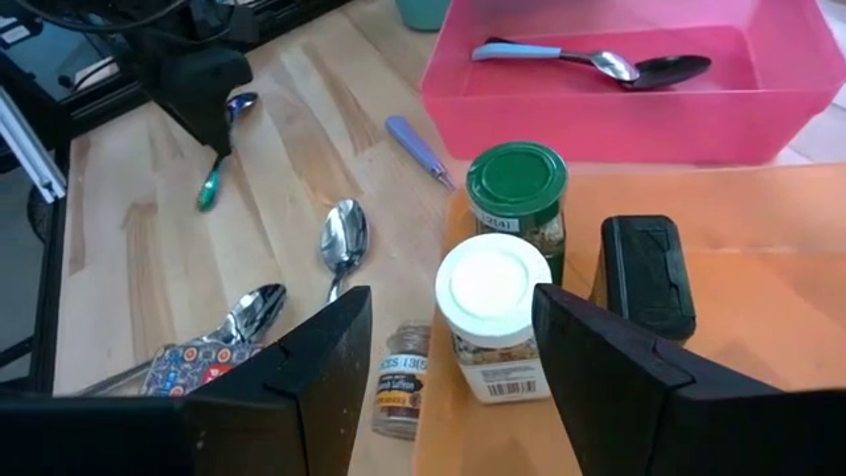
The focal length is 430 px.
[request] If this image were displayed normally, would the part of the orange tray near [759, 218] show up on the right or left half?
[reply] right
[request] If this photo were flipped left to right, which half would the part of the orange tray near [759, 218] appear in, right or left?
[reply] left
